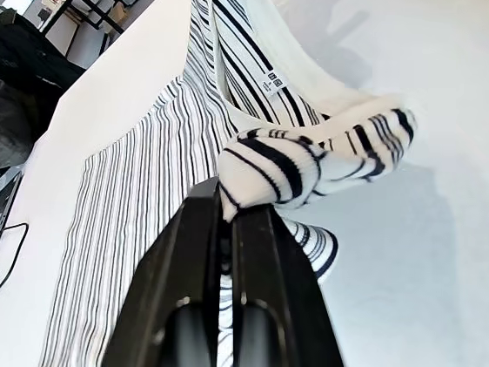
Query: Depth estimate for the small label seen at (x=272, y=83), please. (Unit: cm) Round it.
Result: 17 cm
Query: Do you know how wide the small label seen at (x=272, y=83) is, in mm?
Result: 15 mm
